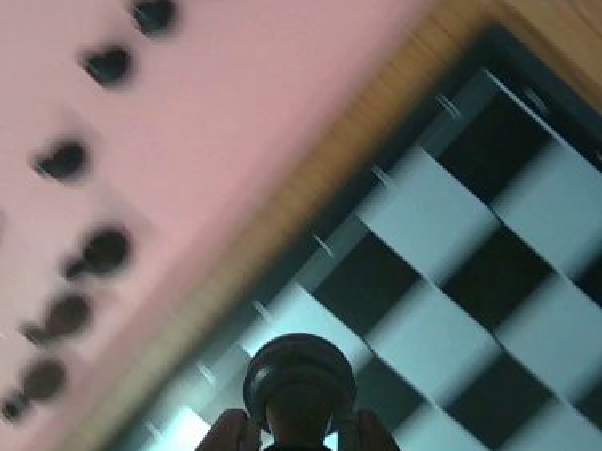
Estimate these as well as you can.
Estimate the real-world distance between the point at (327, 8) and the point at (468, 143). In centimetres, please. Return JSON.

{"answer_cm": 6.7}

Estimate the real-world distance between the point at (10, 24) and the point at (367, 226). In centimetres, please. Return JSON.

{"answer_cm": 15.0}

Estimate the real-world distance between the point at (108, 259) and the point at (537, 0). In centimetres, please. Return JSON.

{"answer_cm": 17.8}

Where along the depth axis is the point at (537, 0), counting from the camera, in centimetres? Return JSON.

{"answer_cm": 21.5}

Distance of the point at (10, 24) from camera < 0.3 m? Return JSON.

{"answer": true}

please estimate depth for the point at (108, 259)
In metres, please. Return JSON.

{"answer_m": 0.232}

